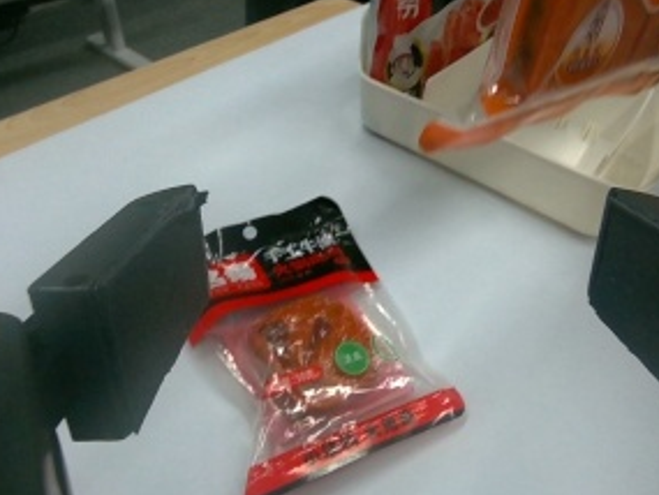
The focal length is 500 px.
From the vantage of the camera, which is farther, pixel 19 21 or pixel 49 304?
pixel 19 21

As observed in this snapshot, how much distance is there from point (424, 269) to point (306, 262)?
0.241 feet

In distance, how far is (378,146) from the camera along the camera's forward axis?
1.297 feet

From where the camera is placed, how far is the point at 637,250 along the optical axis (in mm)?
81

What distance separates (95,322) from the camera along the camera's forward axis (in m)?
0.068

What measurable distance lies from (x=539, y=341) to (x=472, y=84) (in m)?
0.226

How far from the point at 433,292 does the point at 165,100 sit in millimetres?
279

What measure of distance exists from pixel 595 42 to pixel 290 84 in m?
0.305

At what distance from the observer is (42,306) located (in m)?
0.068

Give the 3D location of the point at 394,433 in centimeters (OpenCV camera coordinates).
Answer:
(2.9, 8.3, 22.4)

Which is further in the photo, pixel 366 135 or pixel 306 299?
pixel 366 135

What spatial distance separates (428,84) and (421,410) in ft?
0.737

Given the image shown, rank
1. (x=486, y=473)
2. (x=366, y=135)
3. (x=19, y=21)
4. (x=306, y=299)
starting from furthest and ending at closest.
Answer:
(x=19, y=21), (x=366, y=135), (x=306, y=299), (x=486, y=473)

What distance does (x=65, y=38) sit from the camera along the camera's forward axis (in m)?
1.837

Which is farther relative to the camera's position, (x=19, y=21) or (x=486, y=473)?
(x=19, y=21)

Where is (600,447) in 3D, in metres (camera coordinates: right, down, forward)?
(0.131, 0.097, 0.234)

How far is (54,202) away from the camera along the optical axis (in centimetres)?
33.4

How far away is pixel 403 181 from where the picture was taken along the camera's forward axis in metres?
0.367

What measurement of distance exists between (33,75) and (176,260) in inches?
74.72

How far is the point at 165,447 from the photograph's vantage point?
0.228 m

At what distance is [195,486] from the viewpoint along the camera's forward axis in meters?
0.217

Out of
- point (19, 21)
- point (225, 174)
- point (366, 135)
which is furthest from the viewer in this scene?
point (19, 21)

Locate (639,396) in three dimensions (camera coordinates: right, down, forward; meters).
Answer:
(0.165, 0.079, 0.254)
